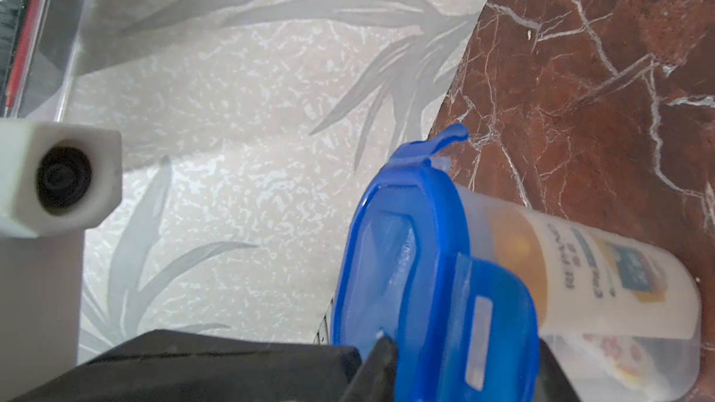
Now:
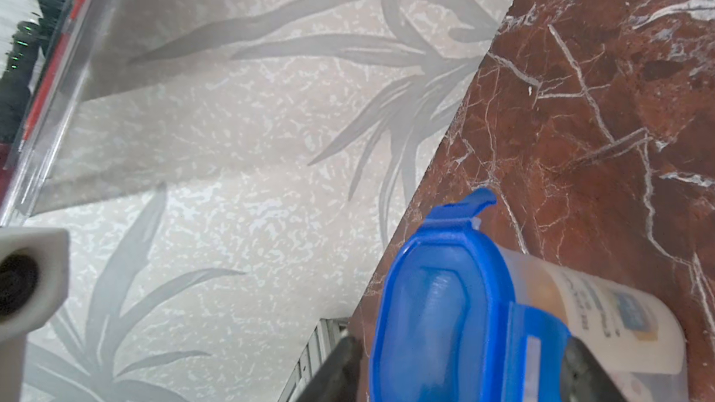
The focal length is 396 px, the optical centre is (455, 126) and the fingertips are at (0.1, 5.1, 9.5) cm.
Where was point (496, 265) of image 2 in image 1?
[450, 206]
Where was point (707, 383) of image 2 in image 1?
out of view
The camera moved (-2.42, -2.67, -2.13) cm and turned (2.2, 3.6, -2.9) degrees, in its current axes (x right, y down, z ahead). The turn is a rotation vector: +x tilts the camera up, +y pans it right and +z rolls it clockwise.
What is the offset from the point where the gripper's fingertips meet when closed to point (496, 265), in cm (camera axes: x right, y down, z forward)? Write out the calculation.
In image 1: (450, 206)
Lens distortion: small
With the camera's turn undone = (450, 206) rotated by (-2.2, -3.6, 2.9) degrees = (420, 221)
Shift in x = 420 − 496 = -76 px
Pixels from centre = 420 − 455 = -35 px
Depth = (focal length × move right − pixels from centre × move ahead) ÷ shift = (396 × (-2.42) − (-35) × (-2.13)) ÷ (-76) = (-958.32 − 74.55) ÷ (-76) = -1032.87 ÷ (-76) = 13.6 cm
Right of the camera ≈ 1.4 cm
Down from the camera ≈ 4.4 cm
From the fingertips = (right, down, depth) − fingertips = (1.4, 4.4, 13.6) − (0.1, 5.1, 9.5) = (1.3, -0.7, 4.1) cm
Is that point where the fingertips would close? no
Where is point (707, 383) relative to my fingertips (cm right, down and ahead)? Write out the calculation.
In image 1: out of view, so can't triangulate
Depth by eye ≈ 19.8 cm
Right of the camera ≈ 12.7 cm
Down from the camera ≈ 12.0 cm
From the fingertips = (right, down, depth) − fingertips = (12.7, 12.0, 19.8) − (0.1, 5.1, 9.5) = (12.6, 6.9, 10.3) cm
Is that point where the fingertips would close? no
